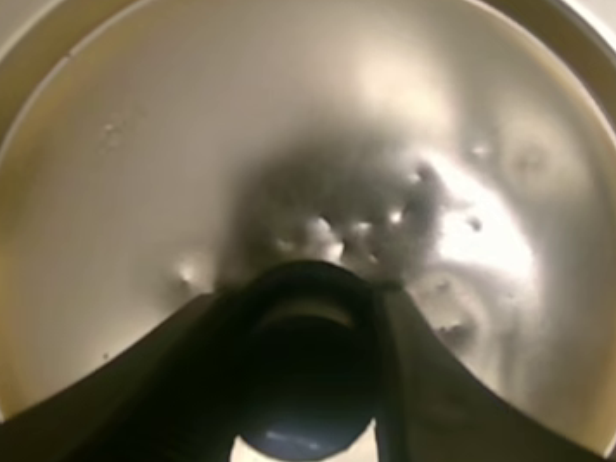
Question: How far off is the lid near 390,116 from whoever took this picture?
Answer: Approximately 13.4 cm.

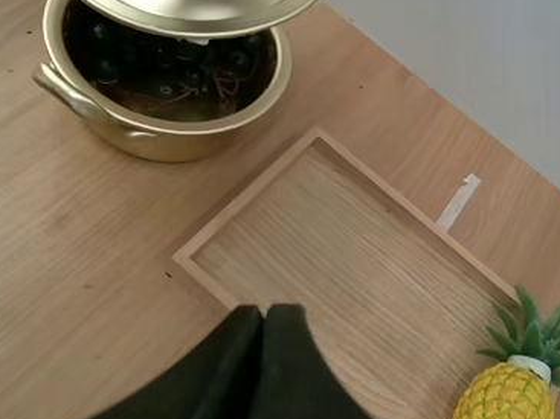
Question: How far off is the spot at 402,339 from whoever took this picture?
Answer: Approximately 41.3 cm.

